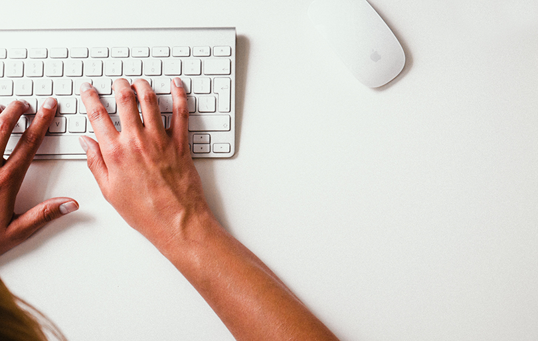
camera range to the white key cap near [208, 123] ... 0.387 meters
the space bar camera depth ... 0.384 meters
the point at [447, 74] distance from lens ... 0.406 meters
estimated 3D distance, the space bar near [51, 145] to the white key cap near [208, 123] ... 0.152 meters
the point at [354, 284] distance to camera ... 0.382 meters
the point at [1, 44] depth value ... 0.391 meters
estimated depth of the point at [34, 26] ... 0.403 meters
